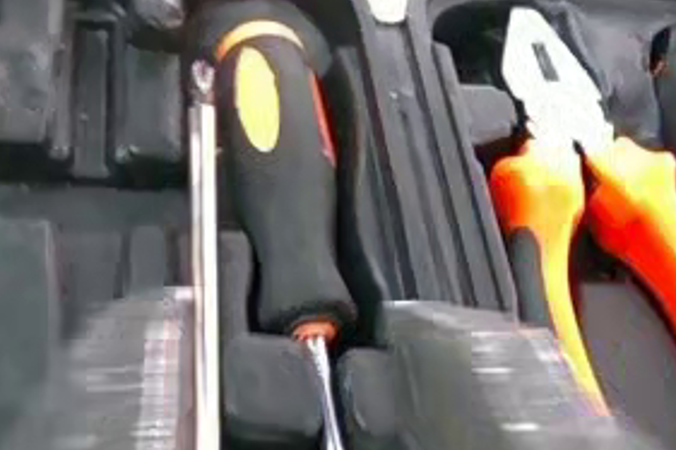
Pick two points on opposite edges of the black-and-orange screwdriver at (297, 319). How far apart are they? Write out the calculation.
Real size ≈ 1.9 cm
Endpoints: (260, 325), (355, 310)
Size in pixels = √((355 − 260)² + (325 − 310)²) = 96 px
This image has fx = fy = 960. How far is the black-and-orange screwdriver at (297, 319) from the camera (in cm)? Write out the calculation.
Depth = focal length × real size / size in pixels = 960 × 1.9 / 96 = 19.0 cm
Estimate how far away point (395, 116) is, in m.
0.21
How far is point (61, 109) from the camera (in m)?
0.21
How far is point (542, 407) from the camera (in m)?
0.08
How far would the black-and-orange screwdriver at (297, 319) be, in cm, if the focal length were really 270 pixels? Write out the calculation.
Depth = focal length × real size / size in pixels = 270 × 1.9 / 96 = 5.3 cm
